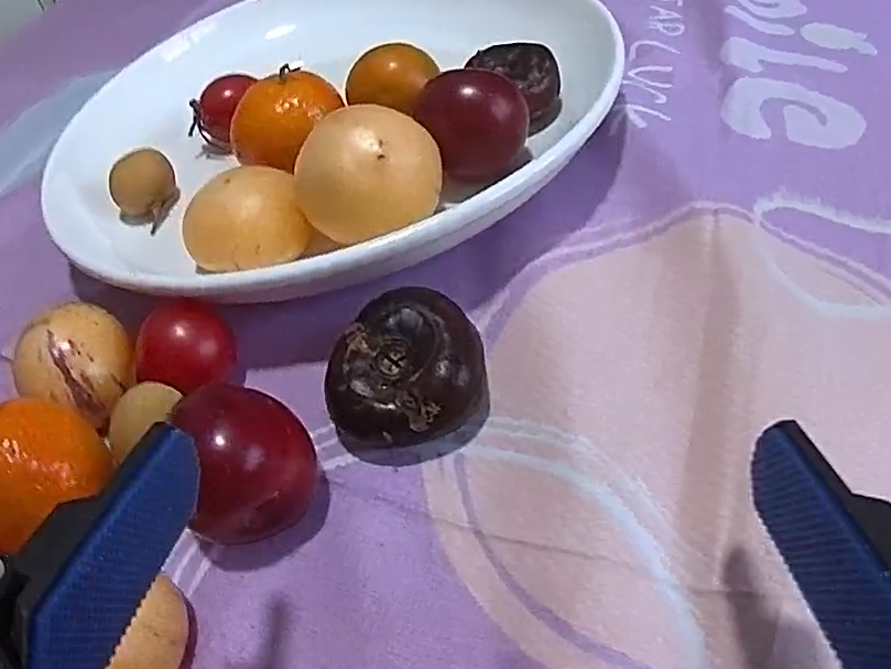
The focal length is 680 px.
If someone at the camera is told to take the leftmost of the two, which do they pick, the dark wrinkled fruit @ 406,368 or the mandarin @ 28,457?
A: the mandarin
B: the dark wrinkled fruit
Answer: A
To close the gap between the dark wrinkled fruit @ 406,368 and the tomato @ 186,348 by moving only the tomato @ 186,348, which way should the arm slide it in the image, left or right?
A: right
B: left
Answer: A
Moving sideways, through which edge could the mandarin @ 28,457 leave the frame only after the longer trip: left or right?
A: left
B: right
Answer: B
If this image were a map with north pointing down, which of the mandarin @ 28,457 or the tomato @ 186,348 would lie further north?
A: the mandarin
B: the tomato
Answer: A
